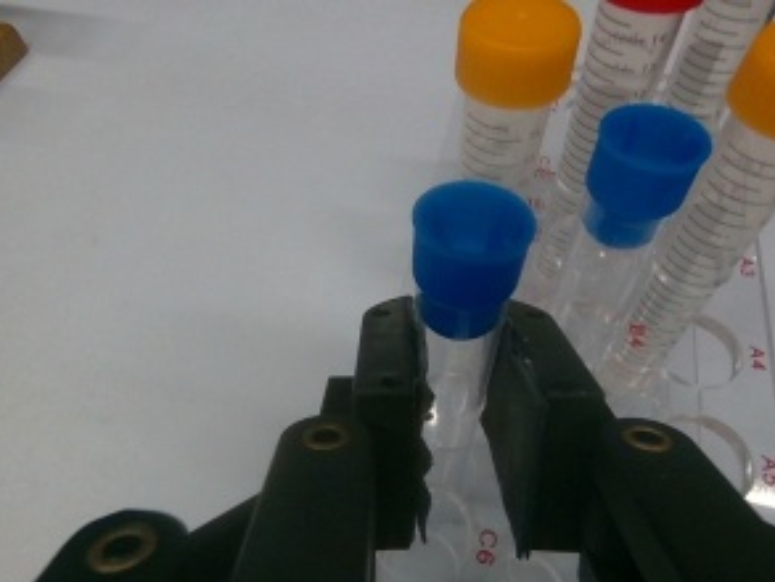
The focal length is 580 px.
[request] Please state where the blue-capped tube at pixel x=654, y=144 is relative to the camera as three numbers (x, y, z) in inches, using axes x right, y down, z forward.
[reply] (1.5, -1.0, 3.4)
